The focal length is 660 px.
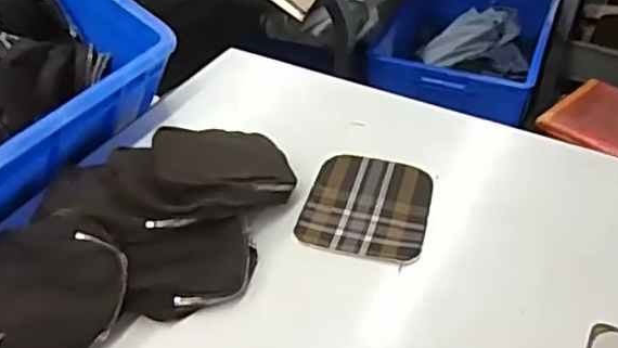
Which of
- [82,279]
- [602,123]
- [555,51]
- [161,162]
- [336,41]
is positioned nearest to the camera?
[82,279]

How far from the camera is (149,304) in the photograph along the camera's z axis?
1.748ft

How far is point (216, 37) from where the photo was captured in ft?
6.449

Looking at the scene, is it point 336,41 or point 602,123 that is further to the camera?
point 336,41

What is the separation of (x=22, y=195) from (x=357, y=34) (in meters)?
0.964

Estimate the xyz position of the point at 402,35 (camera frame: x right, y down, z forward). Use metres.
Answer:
(0.226, -0.334, 1.603)

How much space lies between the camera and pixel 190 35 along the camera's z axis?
1922 mm

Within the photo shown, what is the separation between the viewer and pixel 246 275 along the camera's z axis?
0.562m

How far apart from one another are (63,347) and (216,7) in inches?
61.63

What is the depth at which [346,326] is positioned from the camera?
0.526m

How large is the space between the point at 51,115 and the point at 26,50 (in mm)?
116

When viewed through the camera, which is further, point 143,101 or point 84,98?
point 143,101

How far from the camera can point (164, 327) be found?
0.524m

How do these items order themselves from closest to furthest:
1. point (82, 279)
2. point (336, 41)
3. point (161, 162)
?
point (82, 279) → point (161, 162) → point (336, 41)

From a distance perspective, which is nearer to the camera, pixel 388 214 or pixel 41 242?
pixel 41 242

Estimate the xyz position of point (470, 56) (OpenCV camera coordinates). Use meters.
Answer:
(0.395, -0.287, 1.627)

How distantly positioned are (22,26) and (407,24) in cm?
102.2

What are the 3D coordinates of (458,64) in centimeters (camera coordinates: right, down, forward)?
(36.6, -26.8, 162.8)

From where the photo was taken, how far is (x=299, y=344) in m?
0.516

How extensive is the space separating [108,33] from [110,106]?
97 millimetres

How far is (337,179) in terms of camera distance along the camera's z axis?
0.664 m

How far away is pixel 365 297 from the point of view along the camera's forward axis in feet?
1.789

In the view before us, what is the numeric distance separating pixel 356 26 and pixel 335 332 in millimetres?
1064
